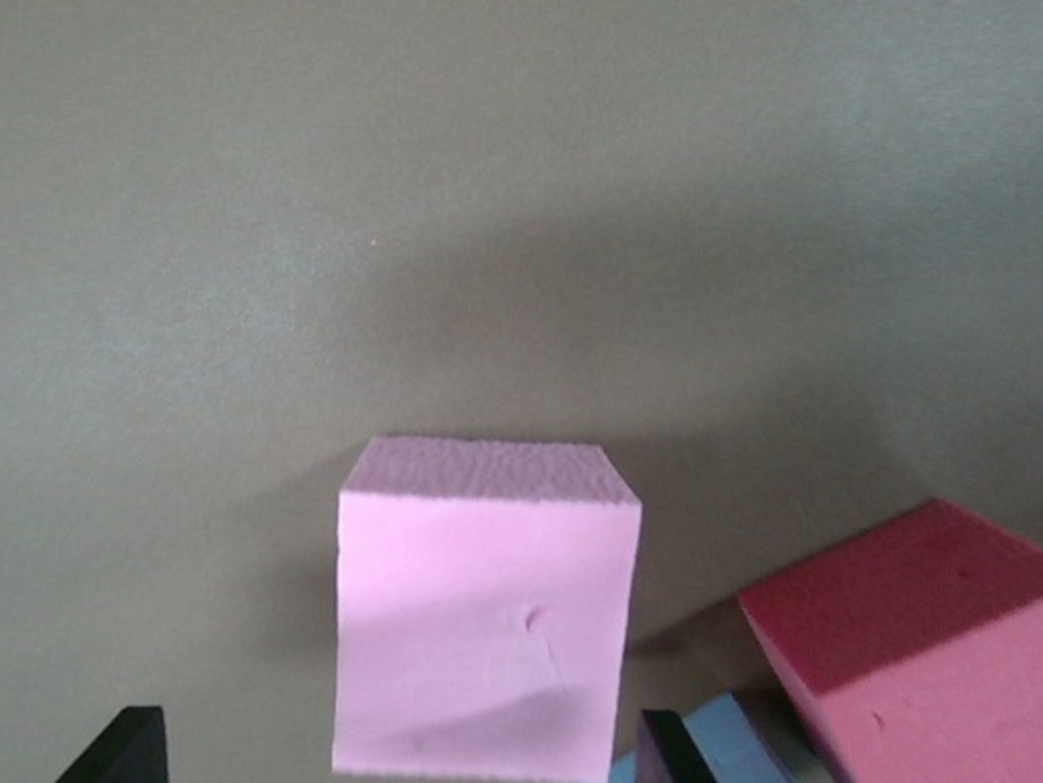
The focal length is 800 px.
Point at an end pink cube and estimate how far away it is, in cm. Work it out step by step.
Location: (485, 615)
Opposite edges: (337, 602), (627, 618)
Size in the image = √((627 − 337)² + (618 − 602)²) = 290 px
Physical size ≈ 5.8 cm
Distance from the camera = focal length × physical size / size in the image = 800 × 5.8 / 290 = 16.0 cm
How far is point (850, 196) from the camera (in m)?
0.20
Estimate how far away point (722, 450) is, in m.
0.21
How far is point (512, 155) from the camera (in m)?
0.20
